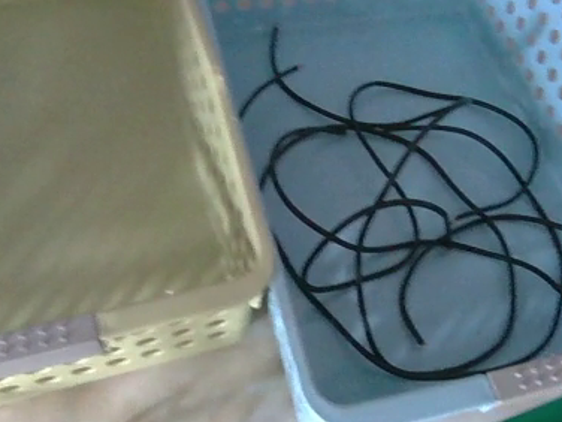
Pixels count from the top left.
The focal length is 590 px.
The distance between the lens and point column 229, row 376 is 27.6 cm.
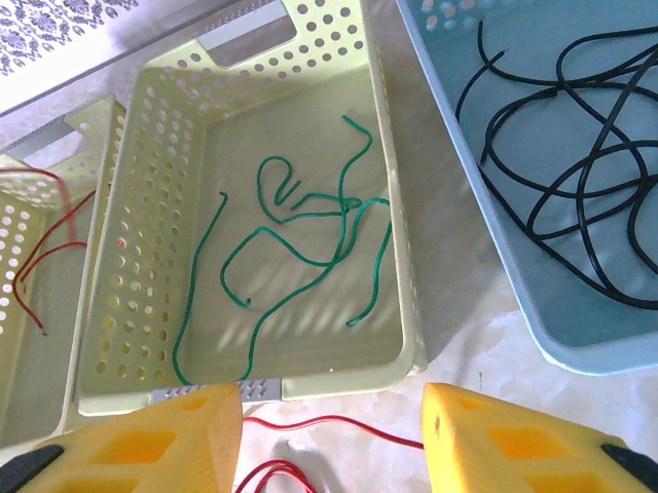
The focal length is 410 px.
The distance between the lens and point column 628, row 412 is 19.9 cm.
